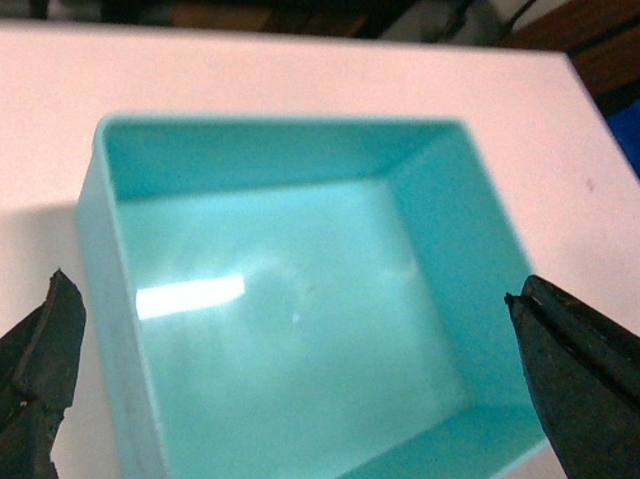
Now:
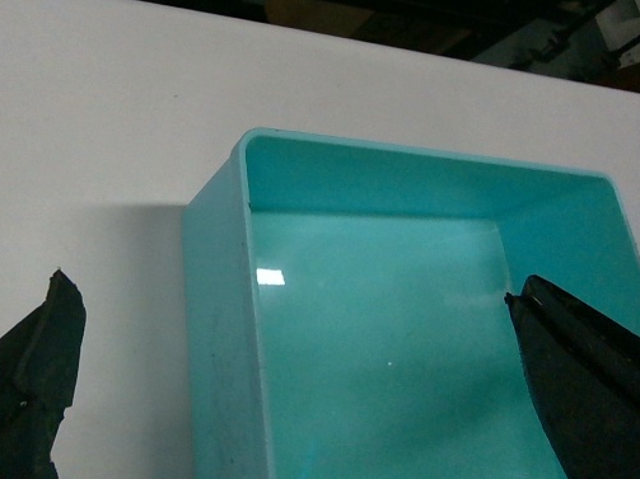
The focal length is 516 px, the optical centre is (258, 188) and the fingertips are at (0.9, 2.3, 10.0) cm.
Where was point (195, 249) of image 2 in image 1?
[86, 241]
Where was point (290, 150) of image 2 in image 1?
[153, 134]
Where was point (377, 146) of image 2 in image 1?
[238, 121]
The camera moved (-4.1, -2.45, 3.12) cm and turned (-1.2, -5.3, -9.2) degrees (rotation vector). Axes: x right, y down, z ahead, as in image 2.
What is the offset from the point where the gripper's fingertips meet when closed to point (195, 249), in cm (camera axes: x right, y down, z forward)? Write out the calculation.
Same point in image 1: (86, 241)
Lens distortion: small
Without the rotation = (86, 241) rotated by (1.2, 5.3, 9.2) degrees = (132, 205)
Parallax in x = 132 - 195 = -63 px
Pixels from centre = 132 - 258 = -126 px
Depth = (focal length * move right - pixels from centre * move ahead) / parallax = (516 * (-4.1) - (-126) * 3.12) / (-63) = (-2115.6 - (-393.12)) / (-63) = -1722.48 / (-63) = 27.3 cm
Right of the camera = (x - centre x) * depth / focal length = (195 - 258) * 27.3 / 516 = -3.3 cm
Down from the camera = (y - centre y) * depth / focal length = (249 - 188) * 27.3 / 516 = 3.2 cm
From the fingertips = (right, down, depth) - fingertips = (-3.3, 3.2, 27.3) - (0.9, 2.3, 10.0) = (-4.2, 0.9, 17.3) cm
Between the fingers? no
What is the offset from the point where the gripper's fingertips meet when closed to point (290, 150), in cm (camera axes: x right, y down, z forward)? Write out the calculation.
Same point in image 1: (153, 134)
Lens distortion: small
Without the rotation = (153, 134) rotated by (1.2, 5.3, 9.2) degrees = (212, 112)
Parallax in x = 212 - 290 = -78 px
Pixels from centre = 212 - 258 = -46 px
Depth = (focal length * move right - pixels from centre * move ahead) / parallax = (516 * (-4.1) - (-46) * 3.12) / (-78) = (-2115.6 - (-143.52)) / (-78) = -1972.08 / (-78) = 25.3 cm
Right of the camera = (x - centre x) * depth / focal length = (290 - 258) * 25.3 / 516 = 1.6 cm
Down from the camera = (y - centre y) * depth / focal length = (150 - 188) * 25.3 / 516 = -1.9 cm
From the fingertips = (right, down, depth) - fingertips = (1.6, -1.9, 25.3) - (0.9, 2.3, 10.0) = (0.7, -4.2, 15.3) cm
Between the fingers? no
